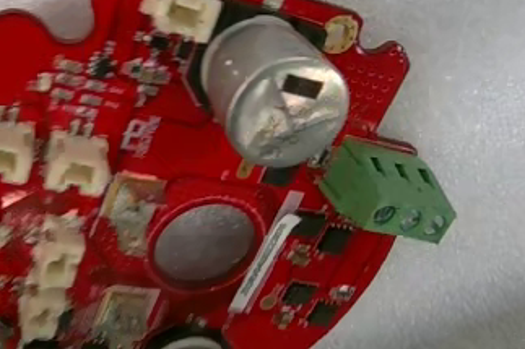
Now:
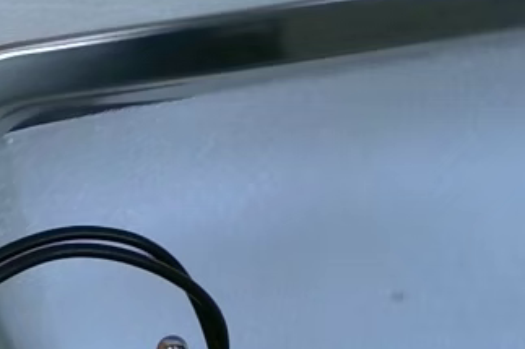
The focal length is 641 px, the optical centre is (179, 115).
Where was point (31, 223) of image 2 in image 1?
out of view
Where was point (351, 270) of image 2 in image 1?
out of view
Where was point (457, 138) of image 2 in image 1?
out of view
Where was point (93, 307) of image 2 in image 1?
out of view
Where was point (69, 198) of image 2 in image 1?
out of view
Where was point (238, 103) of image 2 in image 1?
out of view
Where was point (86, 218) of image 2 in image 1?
out of view
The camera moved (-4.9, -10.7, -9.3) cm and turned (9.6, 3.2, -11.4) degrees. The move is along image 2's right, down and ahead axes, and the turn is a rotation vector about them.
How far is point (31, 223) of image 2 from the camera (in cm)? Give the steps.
Same point in image 1: out of view, so can't triangulate
Depth by eye ≈ 16.4 cm
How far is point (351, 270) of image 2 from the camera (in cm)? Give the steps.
Same point in image 1: out of view, so can't triangulate
Depth by eye ≈ 17.5 cm
